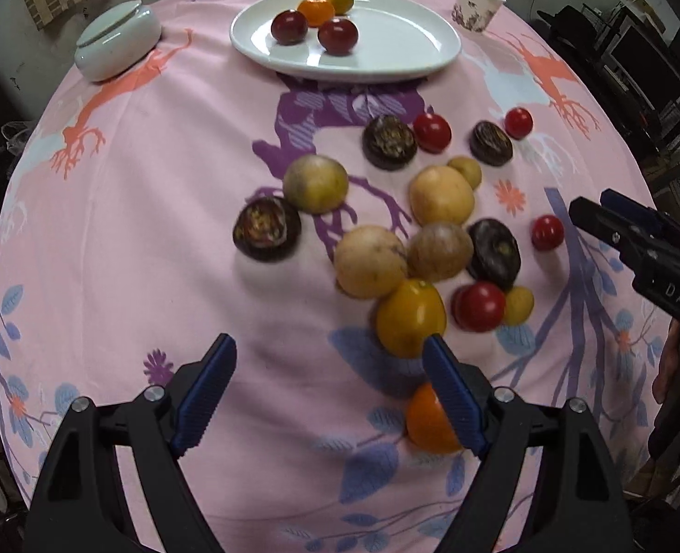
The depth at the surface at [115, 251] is 166 millimeters.
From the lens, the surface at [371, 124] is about 184 millimeters away.
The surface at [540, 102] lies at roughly 234 millimeters from the camera.
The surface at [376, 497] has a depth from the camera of 137 millimeters.
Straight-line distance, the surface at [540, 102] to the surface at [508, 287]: 265 millimeters.
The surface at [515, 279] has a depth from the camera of 183 millimeters.
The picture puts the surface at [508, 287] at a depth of 163 millimeters.
